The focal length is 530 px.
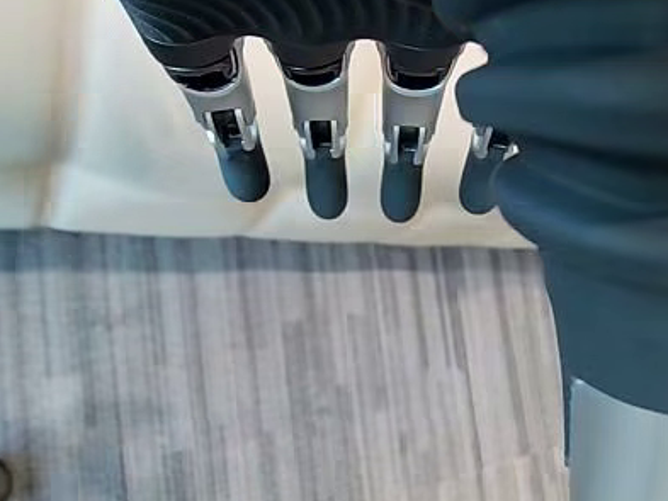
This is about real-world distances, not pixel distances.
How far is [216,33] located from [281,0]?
0.055 ft

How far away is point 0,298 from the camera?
0.566 meters

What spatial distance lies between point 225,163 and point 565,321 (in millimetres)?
133

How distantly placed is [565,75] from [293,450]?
68.0 cm

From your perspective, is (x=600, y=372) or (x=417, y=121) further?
(x=417, y=121)

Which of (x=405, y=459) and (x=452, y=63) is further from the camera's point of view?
(x=405, y=459)

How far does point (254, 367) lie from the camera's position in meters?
0.671

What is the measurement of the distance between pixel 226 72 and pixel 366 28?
0.192ft

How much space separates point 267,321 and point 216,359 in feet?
0.274

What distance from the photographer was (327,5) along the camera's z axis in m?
0.083

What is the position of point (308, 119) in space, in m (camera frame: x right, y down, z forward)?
(-0.007, -0.038, 0.164)

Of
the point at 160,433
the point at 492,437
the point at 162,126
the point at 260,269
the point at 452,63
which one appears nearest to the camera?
the point at 452,63

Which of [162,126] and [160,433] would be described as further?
[160,433]

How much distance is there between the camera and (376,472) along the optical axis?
71.9cm

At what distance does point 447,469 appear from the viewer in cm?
78.2

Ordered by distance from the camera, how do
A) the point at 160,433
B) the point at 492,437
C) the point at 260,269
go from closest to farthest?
the point at 160,433 < the point at 260,269 < the point at 492,437

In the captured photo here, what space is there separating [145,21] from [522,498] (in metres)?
0.953

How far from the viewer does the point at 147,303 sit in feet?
2.069

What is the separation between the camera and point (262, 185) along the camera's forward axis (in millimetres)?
189

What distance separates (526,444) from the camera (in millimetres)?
886

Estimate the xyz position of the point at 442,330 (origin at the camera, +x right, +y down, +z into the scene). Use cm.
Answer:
(17.8, 13.1, 84.5)

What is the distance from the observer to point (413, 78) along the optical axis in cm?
14.2

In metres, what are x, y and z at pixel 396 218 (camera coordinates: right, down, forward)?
(0.024, -0.012, 0.204)
